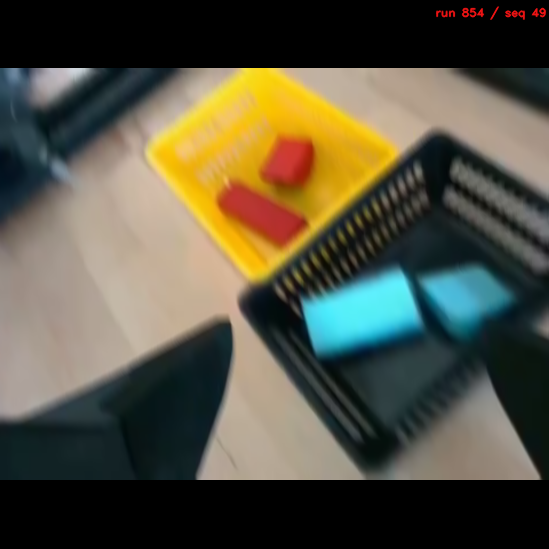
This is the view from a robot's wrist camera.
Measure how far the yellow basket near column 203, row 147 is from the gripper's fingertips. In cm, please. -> Approximately 22.7 cm
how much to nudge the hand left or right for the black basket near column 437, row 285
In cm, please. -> 5.3 cm right
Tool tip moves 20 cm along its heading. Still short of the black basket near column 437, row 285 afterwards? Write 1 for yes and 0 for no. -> 0
